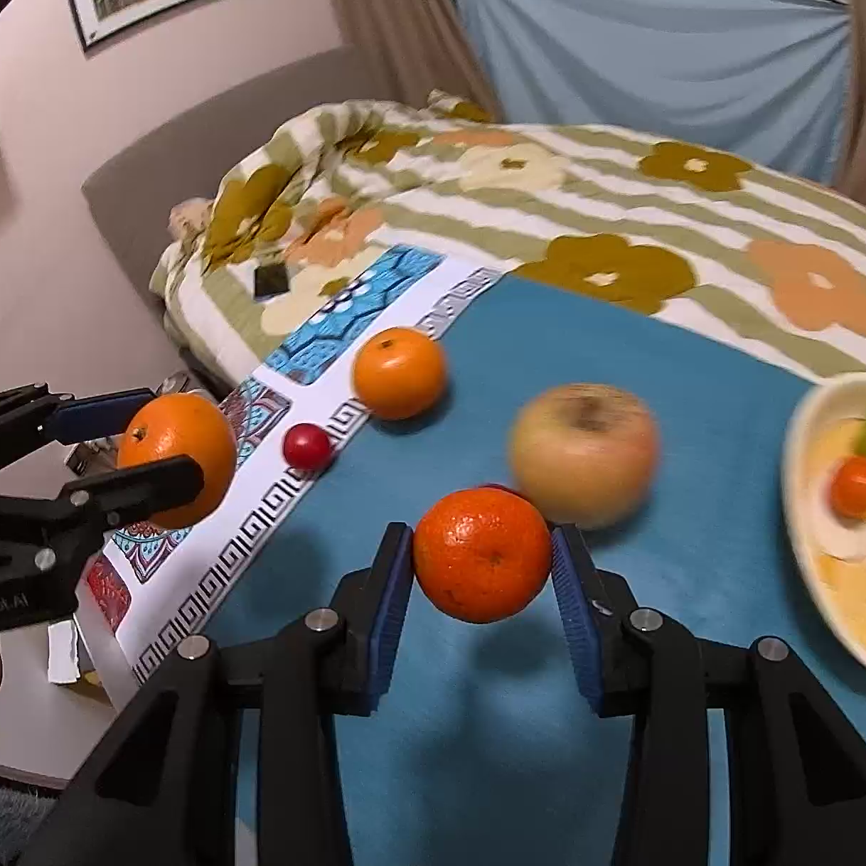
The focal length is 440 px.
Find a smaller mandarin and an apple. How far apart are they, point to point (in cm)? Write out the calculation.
Smaller mandarin: pixel (483, 554), depth: about 10.9 cm
Apple: pixel (584, 456), depth: about 17.9 cm
Difference in the image plane: about 4.8 cm
Depth difference = 17.9 - 10.9 = 7.0 cm
Straight-line distance = sqrt(difference in the image plane^2 + depth difference^2) = sqrt(4.8^2 + 7.0^2) = 8.5 cm
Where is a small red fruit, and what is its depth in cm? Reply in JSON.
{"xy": [306, 447], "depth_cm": 25.4}
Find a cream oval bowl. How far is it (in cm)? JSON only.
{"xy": [795, 483], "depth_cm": 17.7}
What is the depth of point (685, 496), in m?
0.22
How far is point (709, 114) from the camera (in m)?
0.98
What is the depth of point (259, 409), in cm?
31.2
